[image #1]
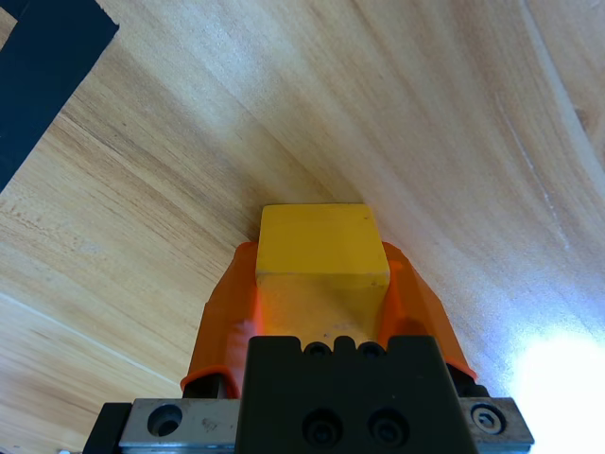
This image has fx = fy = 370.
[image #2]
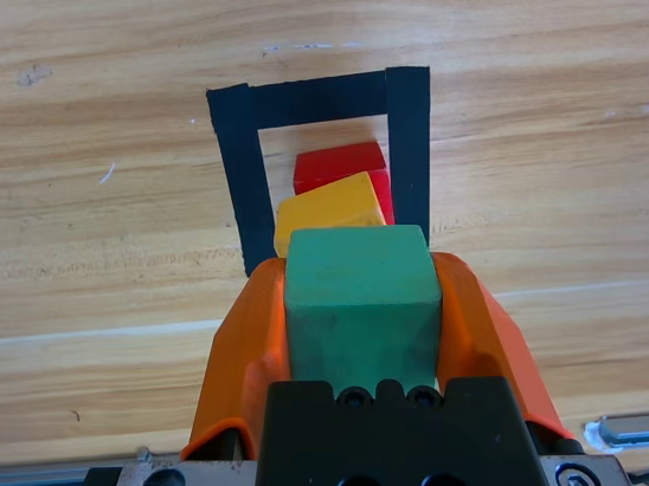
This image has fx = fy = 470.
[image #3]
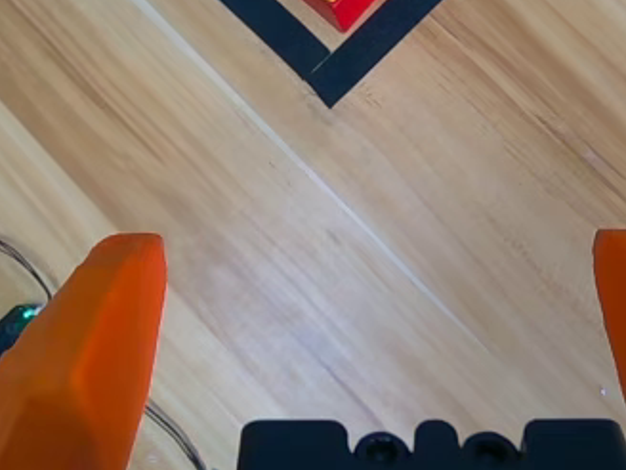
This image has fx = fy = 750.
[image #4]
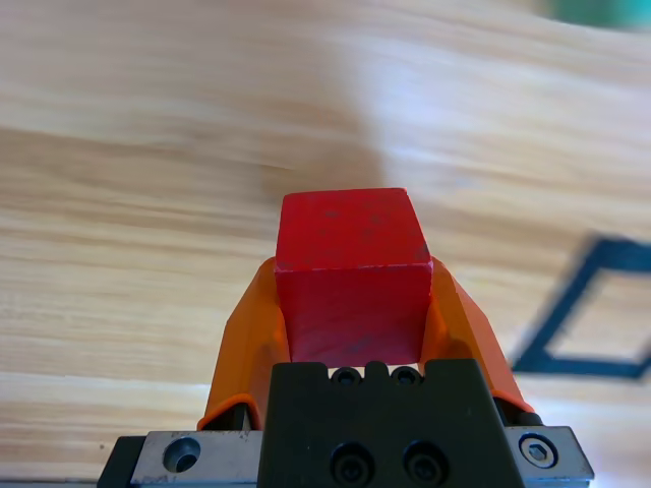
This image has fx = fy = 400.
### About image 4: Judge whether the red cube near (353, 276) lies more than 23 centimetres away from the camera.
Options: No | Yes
No

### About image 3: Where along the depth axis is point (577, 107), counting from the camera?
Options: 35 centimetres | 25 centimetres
35 centimetres

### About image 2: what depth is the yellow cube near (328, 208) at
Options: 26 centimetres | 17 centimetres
17 centimetres

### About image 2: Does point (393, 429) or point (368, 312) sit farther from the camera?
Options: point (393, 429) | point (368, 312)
point (368, 312)

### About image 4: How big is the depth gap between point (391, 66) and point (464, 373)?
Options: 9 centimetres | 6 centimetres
6 centimetres

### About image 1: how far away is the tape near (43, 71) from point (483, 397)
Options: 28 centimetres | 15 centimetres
15 centimetres

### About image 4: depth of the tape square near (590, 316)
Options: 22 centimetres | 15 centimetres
22 centimetres

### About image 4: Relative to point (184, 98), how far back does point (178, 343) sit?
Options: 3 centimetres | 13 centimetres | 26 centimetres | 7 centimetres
7 centimetres

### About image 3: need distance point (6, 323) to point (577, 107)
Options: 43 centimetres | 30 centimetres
30 centimetres

